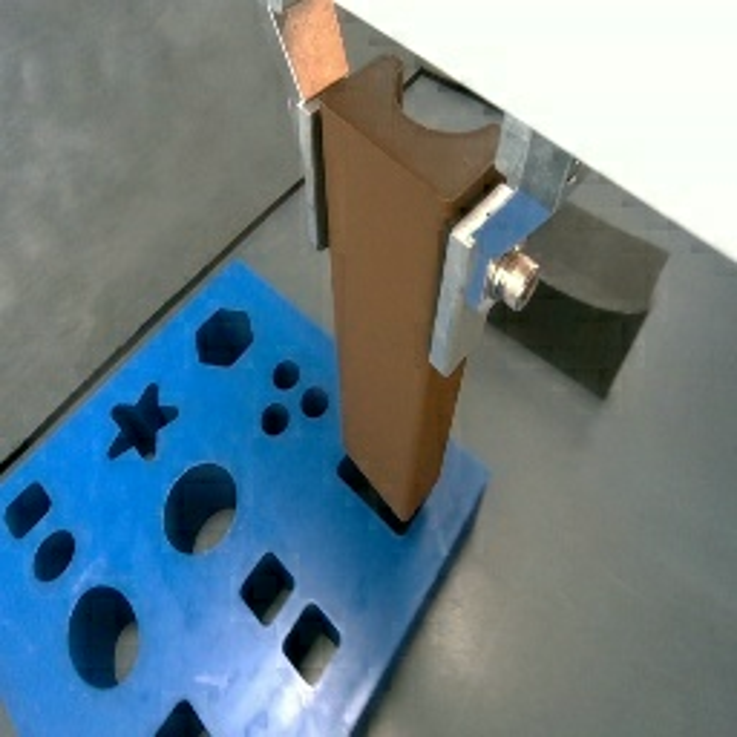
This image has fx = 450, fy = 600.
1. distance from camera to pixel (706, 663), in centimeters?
25.7 cm or so.
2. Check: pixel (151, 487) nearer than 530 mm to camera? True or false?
true
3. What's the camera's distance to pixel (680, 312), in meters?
About 0.376 m from the camera.
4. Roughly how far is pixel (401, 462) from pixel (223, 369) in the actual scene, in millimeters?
Around 159 mm.
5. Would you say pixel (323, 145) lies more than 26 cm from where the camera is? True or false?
false
